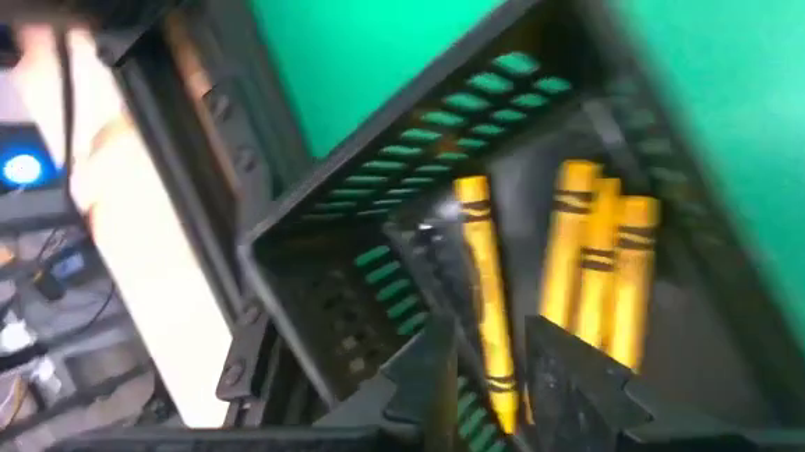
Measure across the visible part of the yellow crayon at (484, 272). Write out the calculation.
Real size ≈ 9.3 cm
Edges: (469, 177), (512, 433)
Size in the image = √((512 - 469)² + (433 - 177)²) = 260 px
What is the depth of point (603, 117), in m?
0.12
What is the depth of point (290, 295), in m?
0.13
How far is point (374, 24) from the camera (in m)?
0.15
